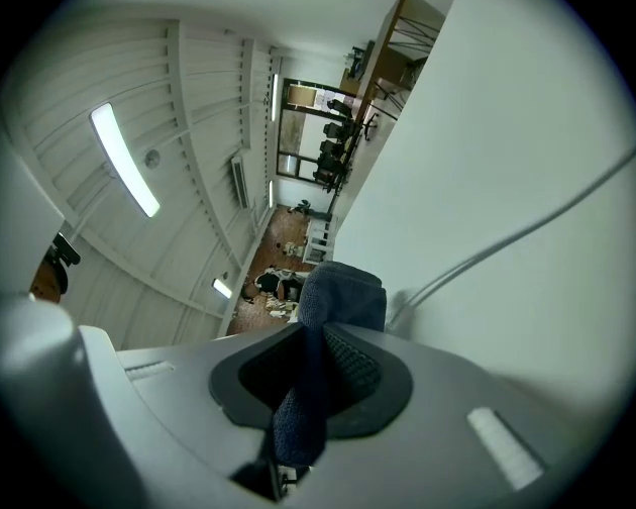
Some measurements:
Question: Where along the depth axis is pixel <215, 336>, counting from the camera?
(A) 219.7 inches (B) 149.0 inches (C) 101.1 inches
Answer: B

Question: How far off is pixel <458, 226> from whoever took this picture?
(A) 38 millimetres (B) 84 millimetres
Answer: B

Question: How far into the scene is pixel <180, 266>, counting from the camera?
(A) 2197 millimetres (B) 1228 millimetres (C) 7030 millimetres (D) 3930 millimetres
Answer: A

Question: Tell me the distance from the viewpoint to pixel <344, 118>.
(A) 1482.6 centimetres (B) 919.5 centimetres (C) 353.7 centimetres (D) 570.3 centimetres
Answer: C

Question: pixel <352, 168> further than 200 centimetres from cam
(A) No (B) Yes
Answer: B

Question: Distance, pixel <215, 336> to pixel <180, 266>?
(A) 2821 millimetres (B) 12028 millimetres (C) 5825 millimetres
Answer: A

